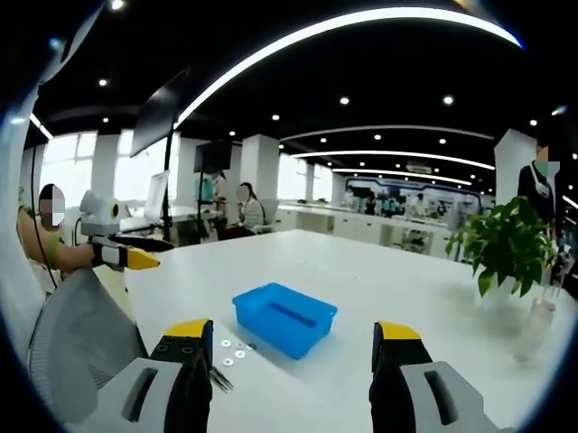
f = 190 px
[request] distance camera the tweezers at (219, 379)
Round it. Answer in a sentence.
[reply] The tweezers at (219, 379) is at a depth of 19 centimetres.
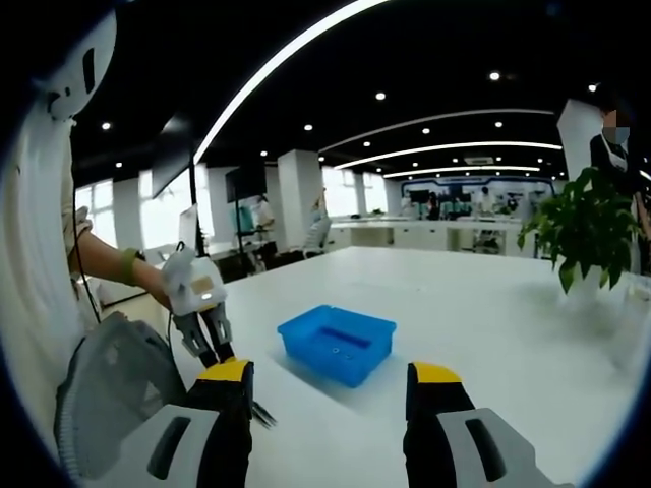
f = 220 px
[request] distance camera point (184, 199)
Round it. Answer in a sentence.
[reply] Point (184, 199) is at a depth of 346 centimetres.
